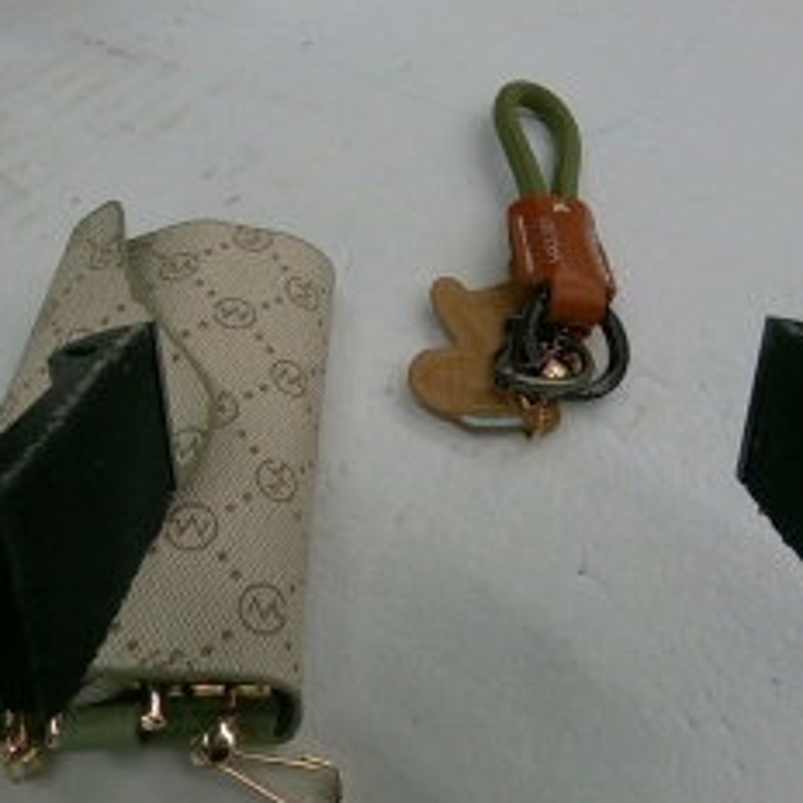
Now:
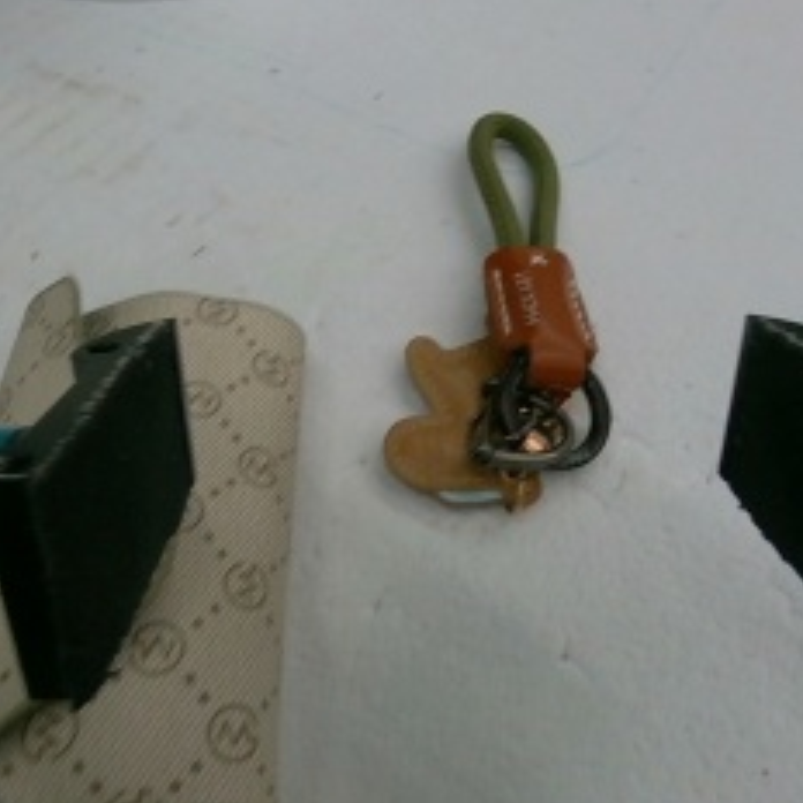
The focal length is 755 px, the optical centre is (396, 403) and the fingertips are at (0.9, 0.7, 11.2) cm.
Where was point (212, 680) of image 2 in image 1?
[243, 559]
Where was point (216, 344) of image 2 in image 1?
[250, 267]
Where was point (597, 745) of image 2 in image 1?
[612, 652]
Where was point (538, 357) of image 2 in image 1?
[559, 294]
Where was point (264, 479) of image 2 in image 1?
[295, 389]
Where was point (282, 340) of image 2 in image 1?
[313, 270]
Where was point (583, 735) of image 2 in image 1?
[598, 642]
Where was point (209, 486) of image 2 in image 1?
[241, 390]
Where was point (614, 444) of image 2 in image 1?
[631, 382]
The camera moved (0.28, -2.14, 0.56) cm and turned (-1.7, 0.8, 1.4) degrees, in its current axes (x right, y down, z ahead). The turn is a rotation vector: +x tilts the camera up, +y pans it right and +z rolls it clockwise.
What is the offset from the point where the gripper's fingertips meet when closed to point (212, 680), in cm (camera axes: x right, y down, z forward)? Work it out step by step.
Same point in image 1: (243, 559)
Lens distortion: small
Corrected for the turn = (243, 559) rotated by (1.7, -0.8, -1.4) degrees = (236, 540)
Parallax in y = 540 − 680 = -140 px
Pixels from centre = 540 − 403 = 137 px
Depth = (focal length × move down − pixels from centre × move ahead) / parallax = (755 × (-2.14) − 137 × 0.56) / (-140) = (-1615.7 − 76.72) / (-140) = -1692.42 / (-140) = 12.1 cm
Right of the camera = (x − centre x) × depth / focal length = (212 − 396) × 12.1 / 755 = -2.9 cm
Down from the camera = (y − centre y) × depth / focal length = (680 − 403) × 12.1 / 755 = 4.4 cm
Offset = (right, down, depth) − fingertips = (-2.9, 4.4, 12.1) − (0.9, 0.7, 11.2) = (-3.8, 3.7, 0.9) cm
If I closed now, would that point be between the fingertips? no
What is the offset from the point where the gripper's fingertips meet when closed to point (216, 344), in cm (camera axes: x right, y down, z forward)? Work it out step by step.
Same point in image 1: (250, 267)
Lens distortion: small
Corrected for the turn = (250, 267) rotated by (1.7, -0.8, -1.4) degrees = (235, 247)
Parallax in y = 247 − 344 = -97 px
Pixels from centre = 247 − 403 = -156 px
Depth = (focal length × move down − pixels from centre × move ahead) / parallax = (755 × (-2.14) − (-156) × 0.56) / (-97) = (-1615.7 − (-87.36)) / (-97) = -1528.34 / (-97) = 15.8 cm
Right of the camera = (x − centre x) × depth / focal length = (216 − 396) × 15.8 / 755 = -3.8 cm
Down from the camera = (y − centre y) × depth / focal length = (344 − 403) × 15.8 / 755 = -1.2 cm
Offset = (right, down, depth) − fingertips = (-3.8, -1.2, 15.8) − (0.9, 0.7, 11.2) = (-4.7, -1.9, 4.6) cm
If I closed now, would that point be between the fingertips? no
